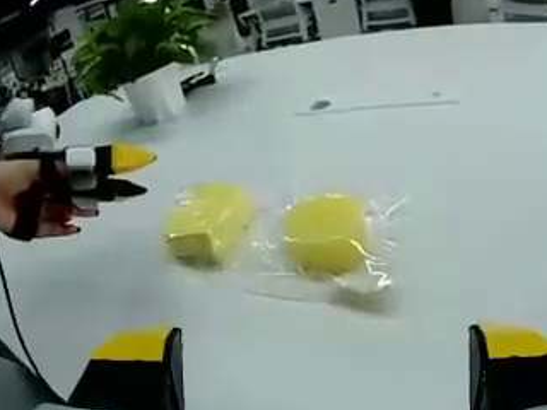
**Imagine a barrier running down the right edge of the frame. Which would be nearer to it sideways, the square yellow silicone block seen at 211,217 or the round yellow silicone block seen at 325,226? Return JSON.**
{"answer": "the round yellow silicone block"}

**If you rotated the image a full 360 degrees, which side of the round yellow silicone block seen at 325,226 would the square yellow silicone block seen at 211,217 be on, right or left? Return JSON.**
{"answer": "left"}

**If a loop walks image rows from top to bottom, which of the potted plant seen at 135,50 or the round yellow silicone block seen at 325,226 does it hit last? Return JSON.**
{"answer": "the round yellow silicone block"}

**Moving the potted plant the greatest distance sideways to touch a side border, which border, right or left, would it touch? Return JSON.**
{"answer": "right"}

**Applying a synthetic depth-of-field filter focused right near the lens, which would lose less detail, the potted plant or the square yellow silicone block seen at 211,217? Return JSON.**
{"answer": "the square yellow silicone block"}

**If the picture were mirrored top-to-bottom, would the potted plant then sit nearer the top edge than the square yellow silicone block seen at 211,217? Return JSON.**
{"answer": "no"}

